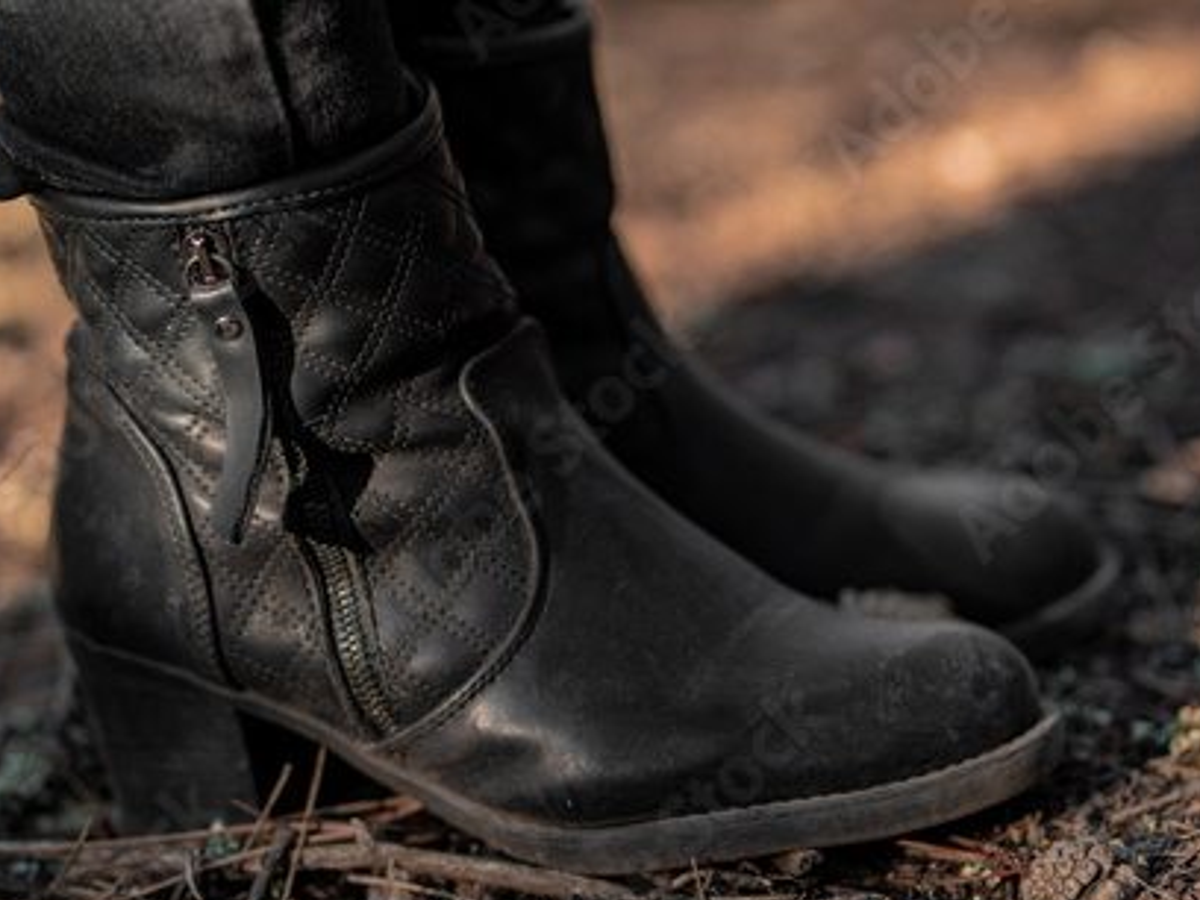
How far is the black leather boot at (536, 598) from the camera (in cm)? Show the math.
Edge pixels: (72, 655), (1025, 662)
Real span ≈ 21.7 cm
Span in pixels = √((1025 - 72)² + (662 - 655)²) = 953 px
Focal length ≈ 3950 px
Depth = focal length × real span / span in pixels = 3950 × 21.7 / 953 = 89.9 cm
